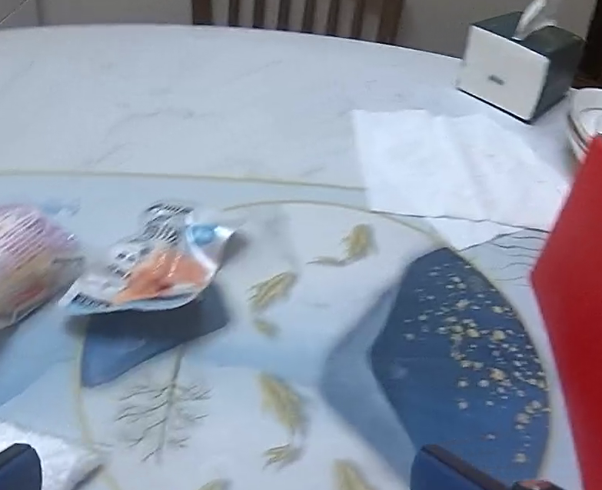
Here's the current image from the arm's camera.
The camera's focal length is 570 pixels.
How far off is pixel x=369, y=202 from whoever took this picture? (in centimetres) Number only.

38.6

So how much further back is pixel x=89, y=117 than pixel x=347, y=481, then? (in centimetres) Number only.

20.7

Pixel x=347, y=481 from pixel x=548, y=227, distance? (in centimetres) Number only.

25.7

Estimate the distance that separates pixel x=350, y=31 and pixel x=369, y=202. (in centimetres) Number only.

90.5

